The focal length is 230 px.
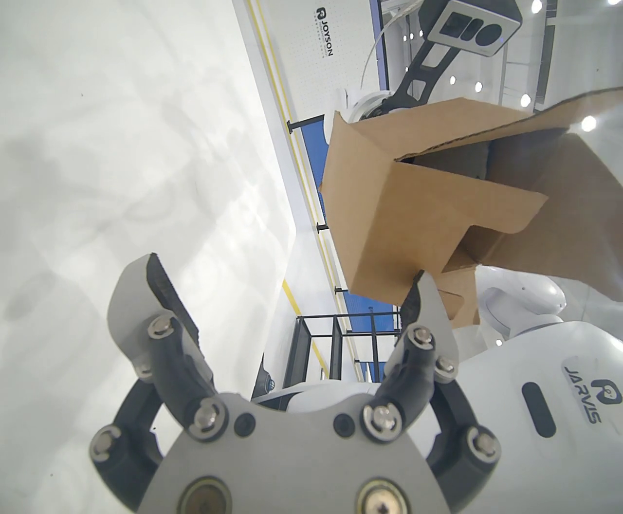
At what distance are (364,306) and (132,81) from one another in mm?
3898

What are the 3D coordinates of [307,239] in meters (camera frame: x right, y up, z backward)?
(0.124, 0.276, -3.009)

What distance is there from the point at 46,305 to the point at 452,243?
23.2cm

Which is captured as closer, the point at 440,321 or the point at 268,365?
the point at 440,321

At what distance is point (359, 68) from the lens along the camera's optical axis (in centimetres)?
224.0

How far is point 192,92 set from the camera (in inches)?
11.37

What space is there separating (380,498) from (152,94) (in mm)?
330

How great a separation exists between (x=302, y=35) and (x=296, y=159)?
120.9cm

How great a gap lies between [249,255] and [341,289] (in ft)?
11.887

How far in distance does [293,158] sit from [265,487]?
10.181 ft

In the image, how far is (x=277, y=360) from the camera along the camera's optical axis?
184.7 centimetres

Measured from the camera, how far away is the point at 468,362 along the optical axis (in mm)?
389

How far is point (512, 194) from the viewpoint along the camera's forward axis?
0.088 m

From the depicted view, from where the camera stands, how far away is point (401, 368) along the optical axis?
0.074 m

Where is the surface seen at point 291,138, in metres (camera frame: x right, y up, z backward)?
(-0.080, 1.517, -2.864)

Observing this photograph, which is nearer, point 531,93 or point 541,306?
point 541,306

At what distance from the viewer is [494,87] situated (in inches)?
157.35

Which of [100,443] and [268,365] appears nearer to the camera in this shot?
[100,443]

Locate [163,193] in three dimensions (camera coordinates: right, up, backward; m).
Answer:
(-0.138, 0.069, -0.235)

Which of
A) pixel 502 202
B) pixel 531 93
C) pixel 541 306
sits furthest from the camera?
pixel 531 93

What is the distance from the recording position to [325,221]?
3693mm

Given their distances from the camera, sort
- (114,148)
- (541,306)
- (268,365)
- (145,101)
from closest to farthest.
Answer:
(114,148)
(145,101)
(541,306)
(268,365)

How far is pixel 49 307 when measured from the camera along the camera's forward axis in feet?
0.446
